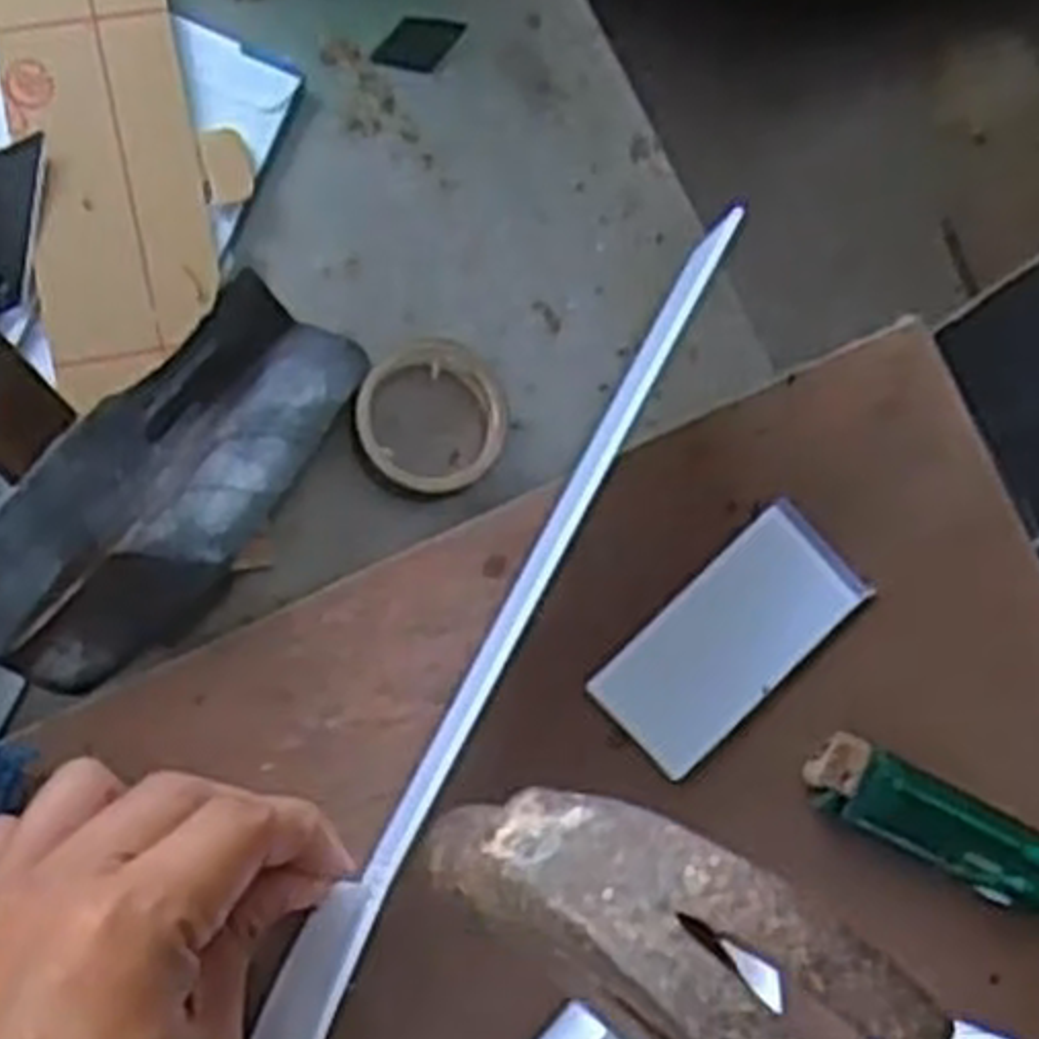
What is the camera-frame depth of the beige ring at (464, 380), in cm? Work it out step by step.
Opposite edges: (433, 339), (432, 499)
Physical size parallel to the image plane ~ 4.6 cm
Apparent size = sqrt((433 - 432)**2 + (499 - 339)**2) = 160 px
Focal length ~ 1580 px
Distance = focal length * physical size / apparent size = 1580 * 4.6 / 160 = 45.4 cm
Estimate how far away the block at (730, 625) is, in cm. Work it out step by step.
Opposite edges: (627, 736), (826, 543)
Physical size parallel to the image plane ~ 8.1 cm
Apparent size = sqrt((826 - 627)**2 + (736 - 543)**2) = 277 px
Distance = focal length * physical size / apparent size = 1580 * 8.1 / 277 = 46.2 cm
